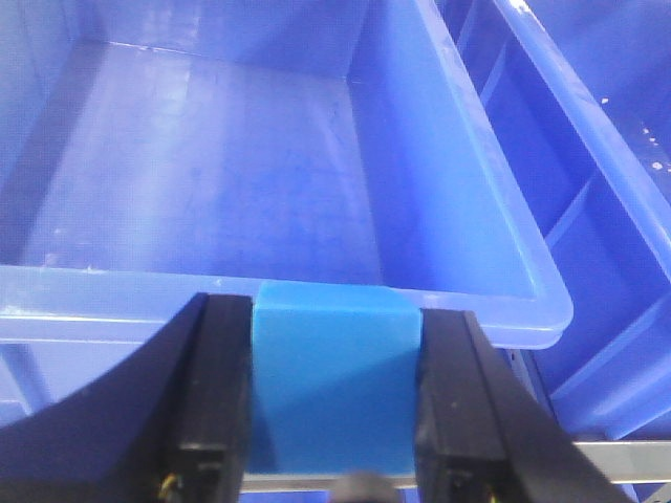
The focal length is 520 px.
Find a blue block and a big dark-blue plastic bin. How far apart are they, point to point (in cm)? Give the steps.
Blue block: pixel (337, 346), depth ≈ 10.1 cm
Big dark-blue plastic bin: pixel (571, 73), depth ≈ 40.2 cm
Offset in the image plane ≈ 23.5 cm
Depth offset = 40.2 − 10.1 = 30.1 cm
Total distance = √(offset in the image plane² + depth offset²) = √(23.5² + 30.1²) = 38.2 cm
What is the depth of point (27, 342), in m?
0.18
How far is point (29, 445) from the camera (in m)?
0.06
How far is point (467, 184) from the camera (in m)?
0.31
